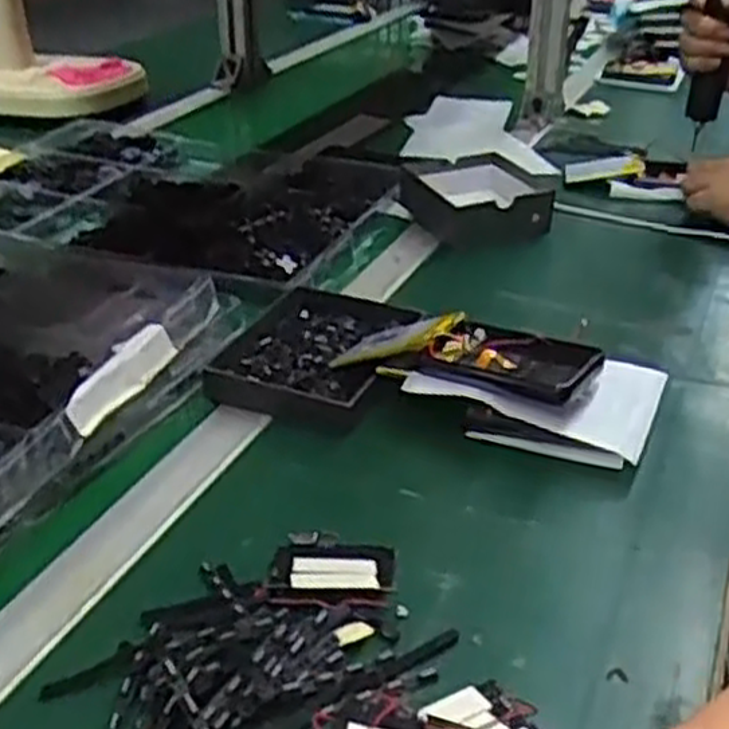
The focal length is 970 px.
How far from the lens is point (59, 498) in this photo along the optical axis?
1.906ft

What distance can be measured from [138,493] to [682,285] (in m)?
0.505

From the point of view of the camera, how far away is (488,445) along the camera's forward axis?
0.627m

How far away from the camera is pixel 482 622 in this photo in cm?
48.7

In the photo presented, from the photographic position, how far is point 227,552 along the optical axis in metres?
0.532

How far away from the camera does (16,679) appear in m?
0.461

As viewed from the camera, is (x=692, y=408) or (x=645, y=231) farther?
(x=645, y=231)

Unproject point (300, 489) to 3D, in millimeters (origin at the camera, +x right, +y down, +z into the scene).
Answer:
(-38, 73, 572)

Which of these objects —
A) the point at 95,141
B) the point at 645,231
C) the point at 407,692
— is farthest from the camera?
the point at 95,141

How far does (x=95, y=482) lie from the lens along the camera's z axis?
607mm

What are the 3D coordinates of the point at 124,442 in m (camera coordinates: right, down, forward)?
(-0.154, 0.050, 0.628)

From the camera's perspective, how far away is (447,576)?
517 mm

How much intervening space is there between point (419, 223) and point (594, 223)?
0.177m

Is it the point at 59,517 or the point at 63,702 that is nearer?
the point at 63,702

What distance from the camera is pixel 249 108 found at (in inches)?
56.80

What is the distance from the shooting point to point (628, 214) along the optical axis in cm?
96.9

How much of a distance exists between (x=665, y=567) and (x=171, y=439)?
329mm

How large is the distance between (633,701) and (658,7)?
1.486 metres

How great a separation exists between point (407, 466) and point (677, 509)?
0.161 metres

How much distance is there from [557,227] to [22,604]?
2.110 feet

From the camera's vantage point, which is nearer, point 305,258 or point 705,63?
point 305,258

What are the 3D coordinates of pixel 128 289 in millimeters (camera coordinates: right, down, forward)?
(-181, -58, 751)

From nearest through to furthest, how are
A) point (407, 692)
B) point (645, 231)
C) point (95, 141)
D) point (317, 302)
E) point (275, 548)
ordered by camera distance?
point (407, 692)
point (275, 548)
point (317, 302)
point (645, 231)
point (95, 141)
